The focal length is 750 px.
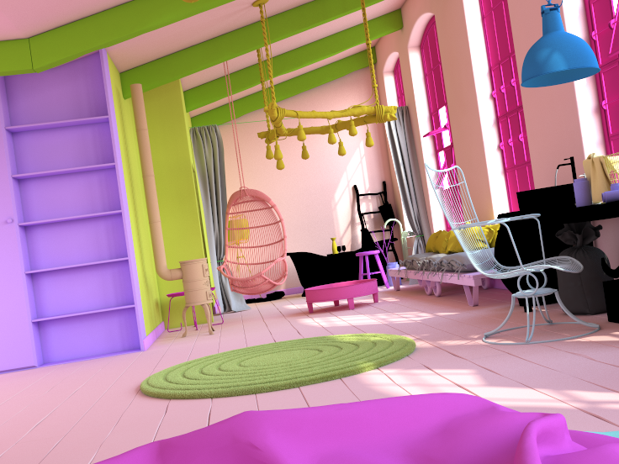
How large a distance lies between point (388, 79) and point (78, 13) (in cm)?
721

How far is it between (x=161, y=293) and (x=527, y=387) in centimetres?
679

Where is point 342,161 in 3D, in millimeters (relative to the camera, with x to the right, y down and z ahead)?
(591, -1243, 13186)

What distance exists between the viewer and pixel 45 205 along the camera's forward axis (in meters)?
7.57

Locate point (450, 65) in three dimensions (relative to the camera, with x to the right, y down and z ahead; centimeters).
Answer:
(175, -207, 922)

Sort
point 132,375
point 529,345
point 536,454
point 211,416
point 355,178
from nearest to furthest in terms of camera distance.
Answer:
point 536,454, point 211,416, point 529,345, point 132,375, point 355,178

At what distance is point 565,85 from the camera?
248 inches

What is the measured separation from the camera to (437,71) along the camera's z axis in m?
10.5

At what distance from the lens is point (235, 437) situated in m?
1.35

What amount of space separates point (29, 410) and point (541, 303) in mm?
4137

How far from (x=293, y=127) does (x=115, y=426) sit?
9621 mm

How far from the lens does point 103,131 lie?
7.65 metres

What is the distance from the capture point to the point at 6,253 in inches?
286

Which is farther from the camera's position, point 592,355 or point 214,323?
point 214,323

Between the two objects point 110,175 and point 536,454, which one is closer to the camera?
point 536,454

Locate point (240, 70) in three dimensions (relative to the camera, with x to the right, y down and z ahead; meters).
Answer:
(-1.00, -2.34, 10.84)

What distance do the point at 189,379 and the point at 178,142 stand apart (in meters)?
5.28

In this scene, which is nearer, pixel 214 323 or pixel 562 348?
pixel 562 348

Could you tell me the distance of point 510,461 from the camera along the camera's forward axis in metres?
1.35

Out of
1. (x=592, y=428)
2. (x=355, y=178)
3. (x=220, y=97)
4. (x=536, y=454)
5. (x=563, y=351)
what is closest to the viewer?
(x=536, y=454)

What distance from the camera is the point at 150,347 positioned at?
25.1 feet

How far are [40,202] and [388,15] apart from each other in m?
6.00

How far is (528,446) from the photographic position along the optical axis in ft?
3.55
